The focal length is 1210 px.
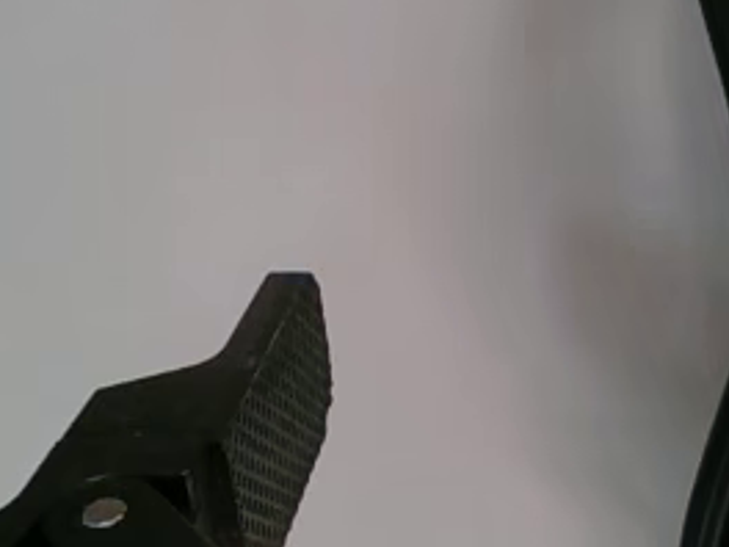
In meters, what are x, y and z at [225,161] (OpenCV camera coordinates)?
(-0.022, -0.019, 0.211)

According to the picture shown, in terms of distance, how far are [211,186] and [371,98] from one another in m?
0.04

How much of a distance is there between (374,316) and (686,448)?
5.7 centimetres

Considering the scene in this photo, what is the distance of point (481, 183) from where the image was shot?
0.18 metres

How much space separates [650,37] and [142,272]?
11.2cm

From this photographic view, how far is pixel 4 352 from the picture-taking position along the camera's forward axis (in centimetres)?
26.5

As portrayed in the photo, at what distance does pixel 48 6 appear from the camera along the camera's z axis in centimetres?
22.2

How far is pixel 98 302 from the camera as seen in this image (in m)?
0.24

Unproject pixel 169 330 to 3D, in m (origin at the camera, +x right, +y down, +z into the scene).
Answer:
(-0.034, 0.010, 0.236)

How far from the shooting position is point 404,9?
18.0 centimetres

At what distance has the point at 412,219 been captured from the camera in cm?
19.3

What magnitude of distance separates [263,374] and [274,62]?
0.241 feet

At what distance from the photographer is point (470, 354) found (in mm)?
196

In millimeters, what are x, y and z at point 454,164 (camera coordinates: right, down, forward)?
(14, -17, 184)

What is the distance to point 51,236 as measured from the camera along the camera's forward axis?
24.4 centimetres

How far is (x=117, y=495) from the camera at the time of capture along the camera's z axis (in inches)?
4.52

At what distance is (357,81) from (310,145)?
15 millimetres
